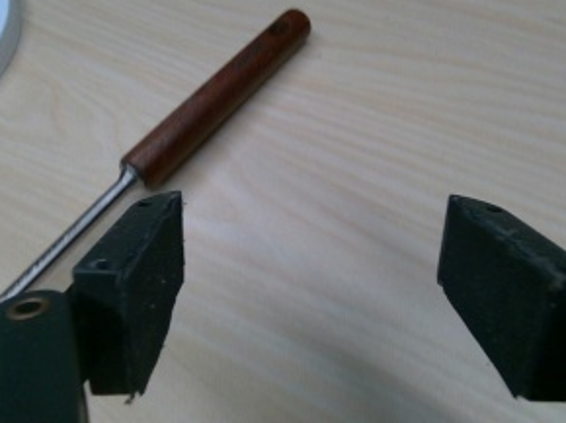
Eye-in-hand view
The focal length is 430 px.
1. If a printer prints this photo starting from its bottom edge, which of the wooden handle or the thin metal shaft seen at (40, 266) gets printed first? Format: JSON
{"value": "the thin metal shaft"}
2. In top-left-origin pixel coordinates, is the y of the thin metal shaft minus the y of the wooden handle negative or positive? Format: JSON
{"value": "positive"}
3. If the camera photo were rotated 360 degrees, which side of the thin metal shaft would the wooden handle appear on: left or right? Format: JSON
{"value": "right"}
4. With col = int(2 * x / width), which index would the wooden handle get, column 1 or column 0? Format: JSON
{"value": "column 0"}
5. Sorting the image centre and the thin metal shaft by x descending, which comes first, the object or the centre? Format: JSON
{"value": "the centre"}
